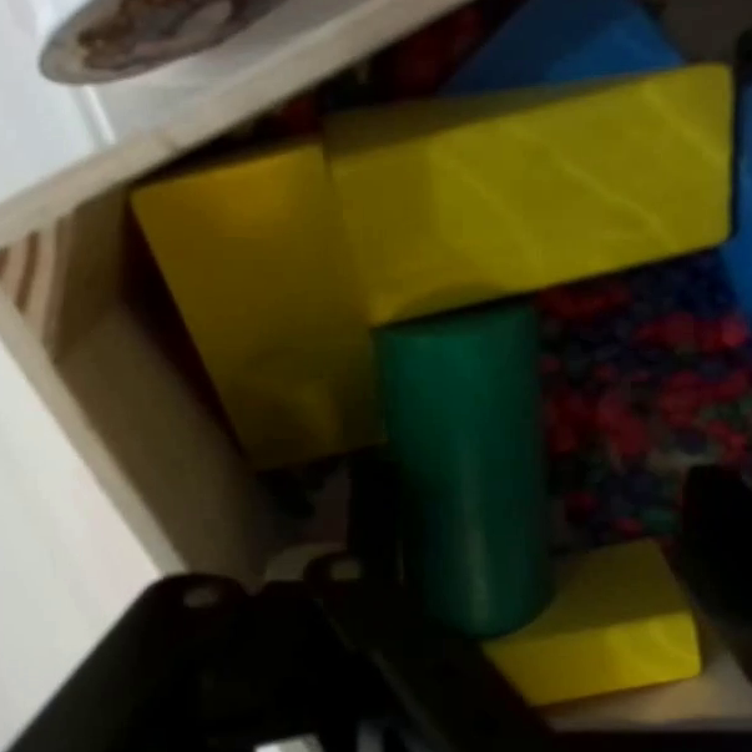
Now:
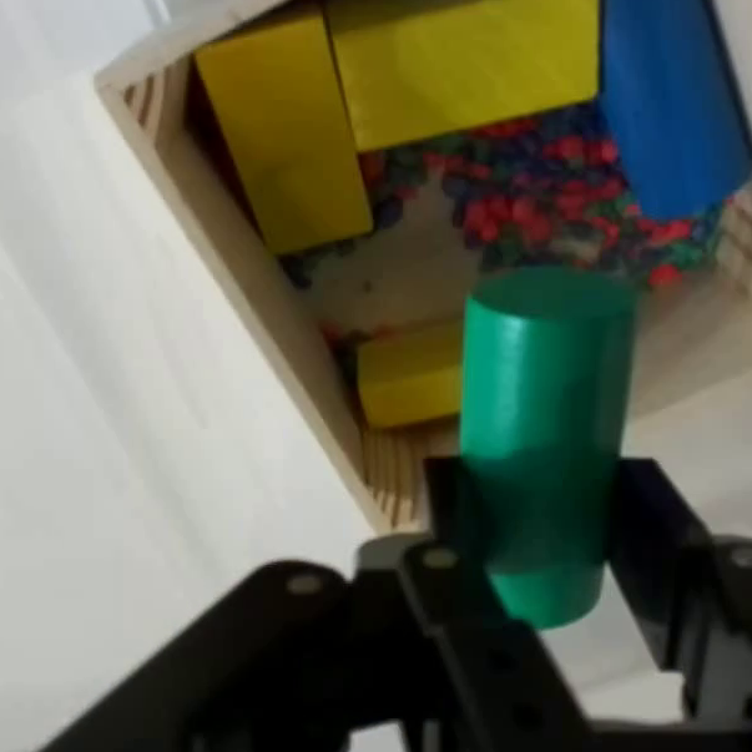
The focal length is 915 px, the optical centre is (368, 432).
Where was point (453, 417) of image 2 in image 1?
hidden
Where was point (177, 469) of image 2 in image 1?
hidden
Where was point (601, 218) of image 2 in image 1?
[720, 425]
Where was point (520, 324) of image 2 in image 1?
moved
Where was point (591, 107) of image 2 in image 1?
[710, 270]
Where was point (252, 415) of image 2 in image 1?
hidden
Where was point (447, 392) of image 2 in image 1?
hidden
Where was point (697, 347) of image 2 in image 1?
out of view
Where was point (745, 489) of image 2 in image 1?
out of view
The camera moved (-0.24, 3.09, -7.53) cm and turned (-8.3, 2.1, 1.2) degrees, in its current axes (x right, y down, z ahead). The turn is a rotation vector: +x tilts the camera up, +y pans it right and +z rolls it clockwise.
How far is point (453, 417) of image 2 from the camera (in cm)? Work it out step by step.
In image 1: hidden, so can't triangulate
Depth by eye ≈ 26.8 cm
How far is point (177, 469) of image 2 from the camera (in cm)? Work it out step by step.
In image 1: hidden, so can't triangulate
Depth by eye ≈ 30.2 cm
